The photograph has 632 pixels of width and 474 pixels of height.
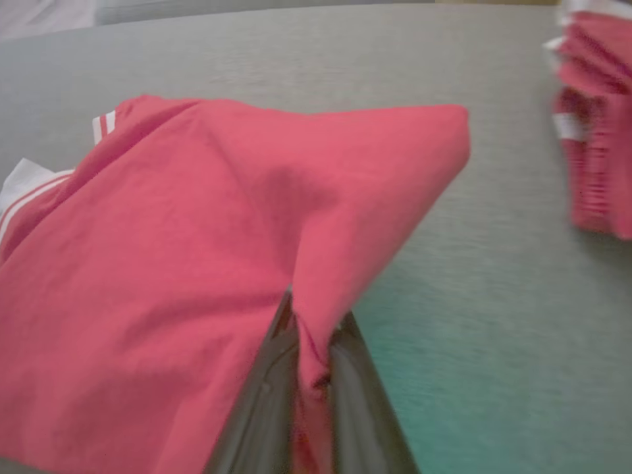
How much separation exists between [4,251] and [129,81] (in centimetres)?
18.7

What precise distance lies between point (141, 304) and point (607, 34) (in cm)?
24.9

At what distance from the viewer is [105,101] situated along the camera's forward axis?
257mm

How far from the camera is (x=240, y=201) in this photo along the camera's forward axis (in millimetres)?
135

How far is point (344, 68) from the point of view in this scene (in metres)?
0.261

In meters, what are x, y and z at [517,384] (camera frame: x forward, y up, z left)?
(0.133, -0.063, -0.086)

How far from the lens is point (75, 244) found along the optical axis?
137mm

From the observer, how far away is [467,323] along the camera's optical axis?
14.6cm

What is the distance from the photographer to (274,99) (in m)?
0.240

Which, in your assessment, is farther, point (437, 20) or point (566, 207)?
point (437, 20)

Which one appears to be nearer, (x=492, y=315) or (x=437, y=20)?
(x=492, y=315)

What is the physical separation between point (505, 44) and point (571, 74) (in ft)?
0.441

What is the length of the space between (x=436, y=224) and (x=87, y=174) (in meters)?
0.178

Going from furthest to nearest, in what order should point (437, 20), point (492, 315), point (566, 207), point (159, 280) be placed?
point (437, 20) > point (566, 207) > point (492, 315) > point (159, 280)

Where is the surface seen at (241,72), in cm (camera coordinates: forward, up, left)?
(26.7, 13.1, 5.9)

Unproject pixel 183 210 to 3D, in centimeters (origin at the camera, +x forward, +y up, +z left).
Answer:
(13.8, 1.1, 5.6)

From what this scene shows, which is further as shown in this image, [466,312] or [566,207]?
[566,207]

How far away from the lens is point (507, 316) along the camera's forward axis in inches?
5.81

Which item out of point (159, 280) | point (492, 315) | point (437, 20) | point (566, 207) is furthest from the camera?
point (437, 20)

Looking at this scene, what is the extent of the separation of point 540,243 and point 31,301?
239mm

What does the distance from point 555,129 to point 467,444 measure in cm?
19.7

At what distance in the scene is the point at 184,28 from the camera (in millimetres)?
341

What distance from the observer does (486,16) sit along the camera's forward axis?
31.2 centimetres
